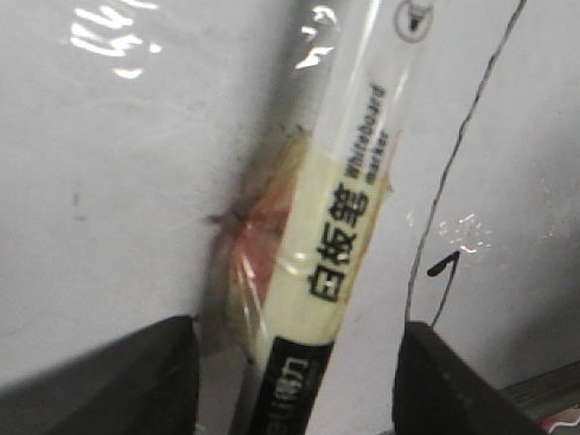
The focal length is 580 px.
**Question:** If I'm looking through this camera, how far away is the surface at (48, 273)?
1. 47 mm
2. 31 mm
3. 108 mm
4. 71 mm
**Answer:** 3.

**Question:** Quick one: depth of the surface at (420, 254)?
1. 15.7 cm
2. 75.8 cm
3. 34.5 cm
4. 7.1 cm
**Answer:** 1.

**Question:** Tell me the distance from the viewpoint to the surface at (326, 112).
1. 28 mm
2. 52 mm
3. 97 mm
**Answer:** 3.

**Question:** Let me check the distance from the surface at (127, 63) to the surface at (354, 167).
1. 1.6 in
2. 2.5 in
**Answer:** 1.

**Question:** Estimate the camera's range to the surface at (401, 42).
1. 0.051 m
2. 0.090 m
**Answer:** 2.

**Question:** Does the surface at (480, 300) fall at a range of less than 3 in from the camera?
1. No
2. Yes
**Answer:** 1.

